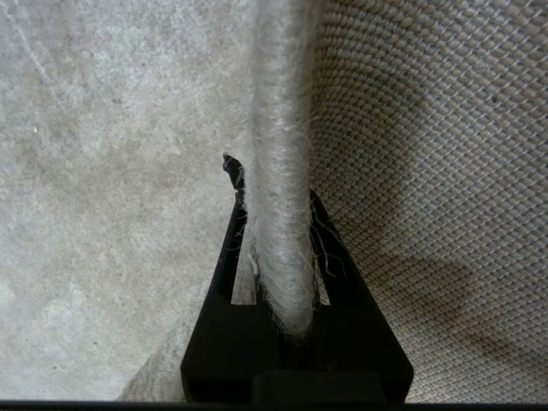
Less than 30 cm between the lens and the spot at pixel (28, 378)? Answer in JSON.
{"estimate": false}
